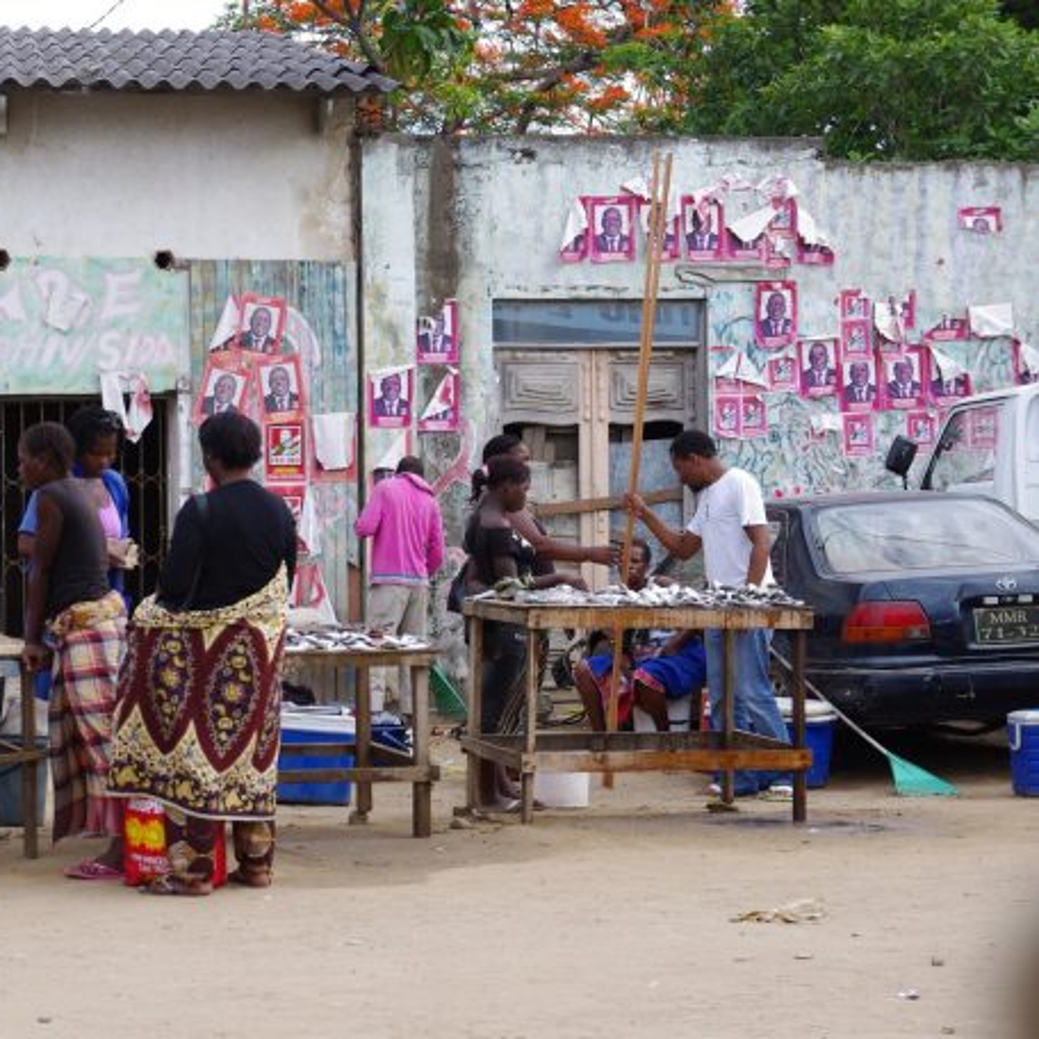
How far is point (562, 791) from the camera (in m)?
10.50
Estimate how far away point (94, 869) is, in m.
8.45
